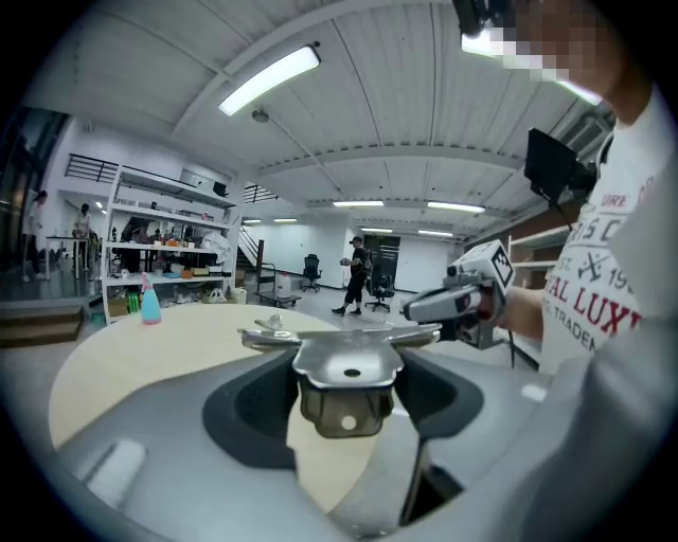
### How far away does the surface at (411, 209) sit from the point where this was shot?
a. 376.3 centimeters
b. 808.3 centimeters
a

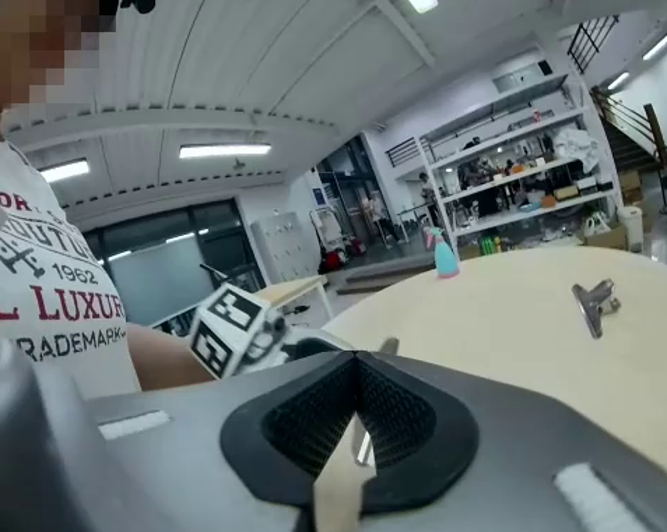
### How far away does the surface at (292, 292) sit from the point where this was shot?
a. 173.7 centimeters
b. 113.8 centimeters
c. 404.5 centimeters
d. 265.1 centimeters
a

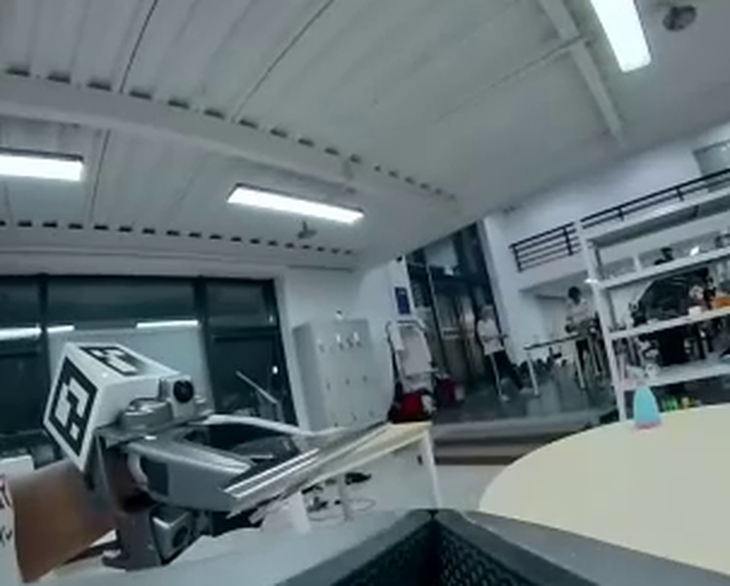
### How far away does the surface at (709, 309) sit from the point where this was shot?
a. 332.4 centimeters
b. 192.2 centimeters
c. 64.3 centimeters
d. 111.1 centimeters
b

